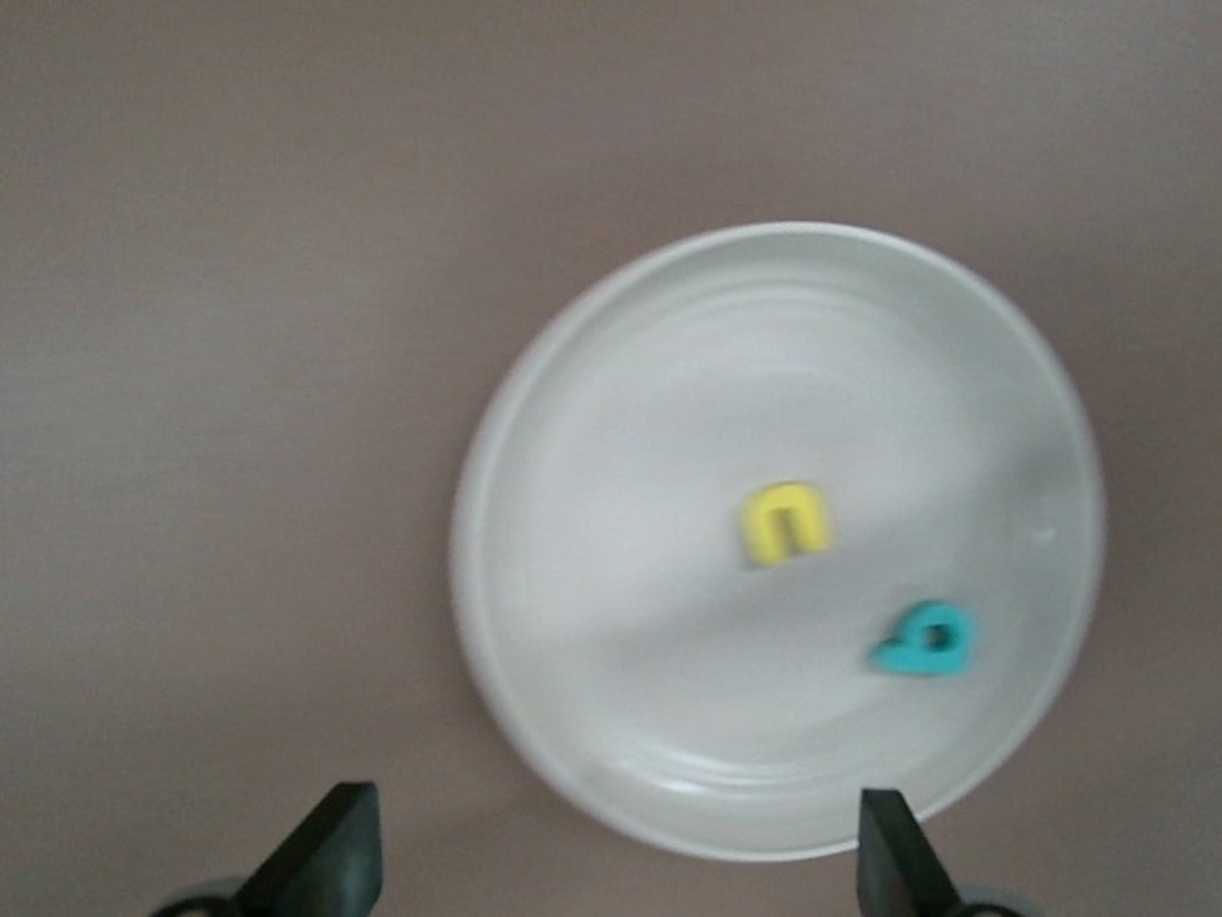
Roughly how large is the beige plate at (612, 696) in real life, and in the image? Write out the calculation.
Physical span ~ 20.1 cm
Edges: (451, 542), (1105, 542)
Span in pixels = 1105 - 451 = 654 px
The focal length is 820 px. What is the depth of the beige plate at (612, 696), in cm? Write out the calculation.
Depth = focal length * physical span / span in pixels = 820 * 20.1 / 654 = 25.2 cm
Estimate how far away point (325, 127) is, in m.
0.234
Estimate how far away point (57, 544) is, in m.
0.245
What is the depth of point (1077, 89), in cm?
25.7
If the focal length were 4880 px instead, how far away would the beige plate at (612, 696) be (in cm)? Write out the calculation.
Depth = focal length * physical span / span in pixels = 4880 * 20.1 / 654 = 150.0 cm
